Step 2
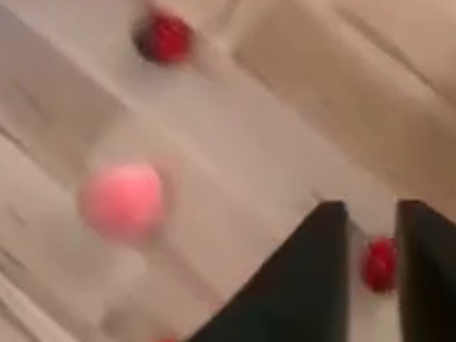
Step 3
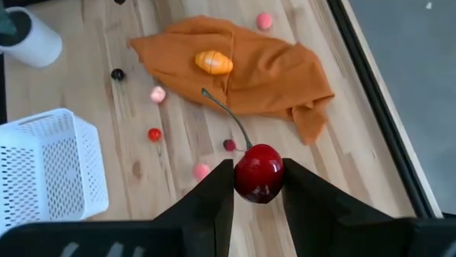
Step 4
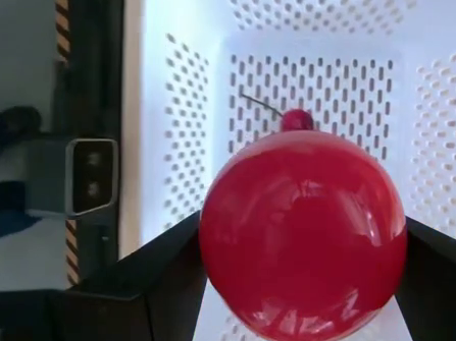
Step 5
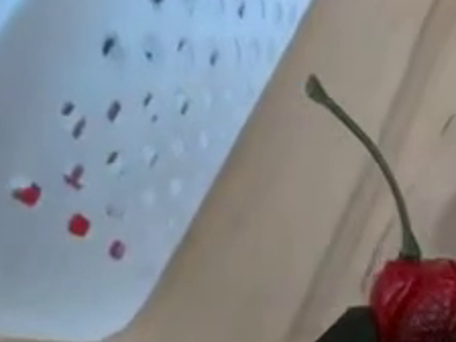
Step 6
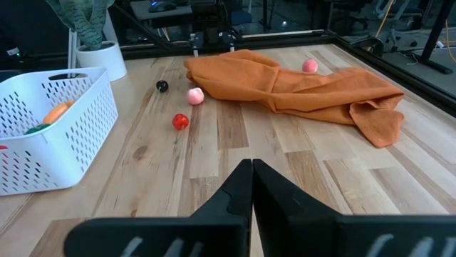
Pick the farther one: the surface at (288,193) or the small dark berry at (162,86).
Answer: the small dark berry at (162,86)
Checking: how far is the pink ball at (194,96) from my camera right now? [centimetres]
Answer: 42.5 cm
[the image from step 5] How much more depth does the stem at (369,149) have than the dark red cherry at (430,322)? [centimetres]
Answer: 6.3 cm
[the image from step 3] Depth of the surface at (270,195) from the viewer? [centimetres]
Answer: 9.7 cm
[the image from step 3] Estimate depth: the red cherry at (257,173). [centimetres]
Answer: 9.5 cm
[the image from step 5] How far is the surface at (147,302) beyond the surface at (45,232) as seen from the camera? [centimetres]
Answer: 5.3 cm
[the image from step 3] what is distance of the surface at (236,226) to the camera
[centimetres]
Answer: 44.8 cm
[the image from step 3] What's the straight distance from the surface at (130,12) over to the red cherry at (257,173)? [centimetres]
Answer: 59.8 cm
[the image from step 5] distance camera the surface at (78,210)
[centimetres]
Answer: 10.9 cm
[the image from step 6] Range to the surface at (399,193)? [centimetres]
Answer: 24.7 cm
